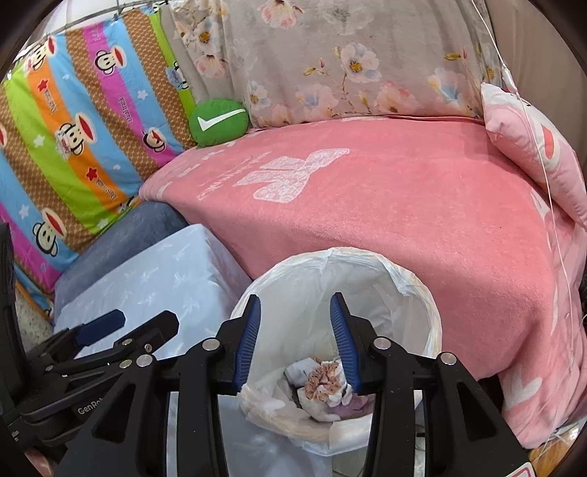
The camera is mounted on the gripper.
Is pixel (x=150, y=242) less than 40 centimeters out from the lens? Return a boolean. False
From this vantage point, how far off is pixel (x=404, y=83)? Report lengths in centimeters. Approx. 58 centimeters.
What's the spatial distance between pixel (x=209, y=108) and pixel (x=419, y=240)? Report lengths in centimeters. Approx. 129 centimeters.
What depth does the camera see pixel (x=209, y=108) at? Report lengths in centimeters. Approx. 106 centimeters.
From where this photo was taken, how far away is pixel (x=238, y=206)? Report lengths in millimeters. Approx. 462 millimeters.
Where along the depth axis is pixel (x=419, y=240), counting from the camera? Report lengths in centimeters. Approx. 26 centimeters.
